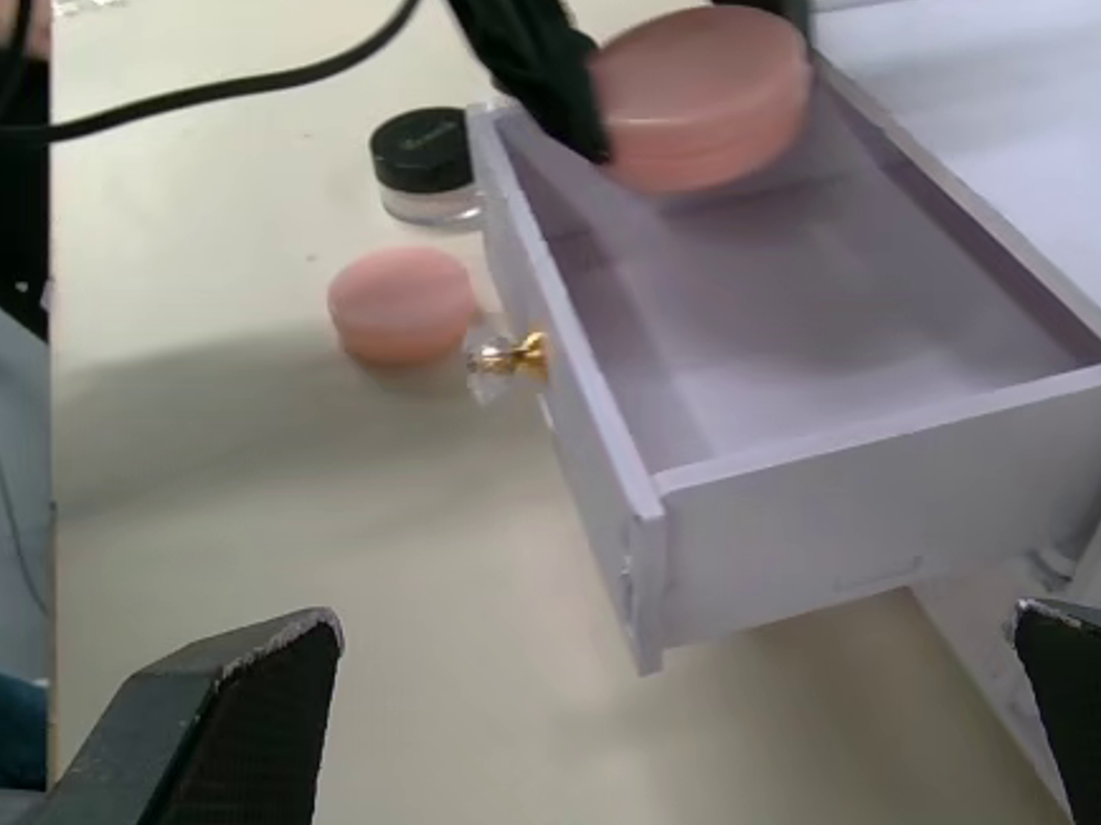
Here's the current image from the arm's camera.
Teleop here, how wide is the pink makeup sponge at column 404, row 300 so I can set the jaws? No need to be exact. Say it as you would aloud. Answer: five centimetres
